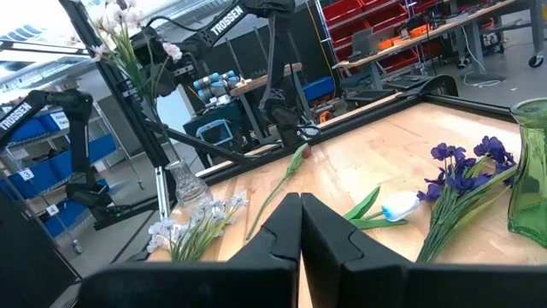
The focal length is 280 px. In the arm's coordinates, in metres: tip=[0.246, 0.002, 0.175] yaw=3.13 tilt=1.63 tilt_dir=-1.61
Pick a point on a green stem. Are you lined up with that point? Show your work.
Green stem: at (262, 206)
Where the gripper would land if it went straight down: below the image
Offset right in the image ≈ -0.114 m
Offset up in the image ≈ 0.388 m
Image right, in the arm's axes = (cos(yaw), sin(yaw)) = (cos(3.13), sin(3.13)) = (-1.000, 0.012)
Image up, in the arm's axes = (-sin(yaw), cos(yaw)) = (-0.012, -1.000)
Move = offset right × image right + offset up × image up = -0.114 × (-1.000, 0.012) + 0.388 × (-0.012, -1.000) = (0.109, -0.389) m
Target = tip + move = (0.246, 0.002) + (0.109, -0.389) = (0.355, -0.387) m
Distance to move = √(0.109² + (-0.389)²) = 0.404 m
Lined up (within 0.02 m)? 0.404 ≥ 0.02, so no
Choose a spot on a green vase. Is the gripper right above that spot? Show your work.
Green vase: at (526, 216)
Where the gripper would land if it went straight down: below the image
Offset right in the image ≈ 0.176 m
Offset up in the image ≈ 0.129 m
Image right, in the arm's axes = (cos(yaw), sin(yaw)) = (cos(3.13), sin(3.13)) = (-1.000, 0.012)
Image up, in the arm's axes = (-sin(yaw), cos(yaw)) = (-0.012, -1.000)
Move = offset right × image right + offset up × image up = 0.176 × (-1.000, 0.012) + 0.129 × (-0.012, -1.000) = (-0.178, -0.127) m
Target = tip + move = (0.246, 0.002) + (-0.178, -0.127) = (0.068, -0.125) m
Distance to move = √((-0.178)² + (-0.127)²) = 0.219 m
Lined up (within 0.02 m)? 0.219 ≥ 0.02, so no
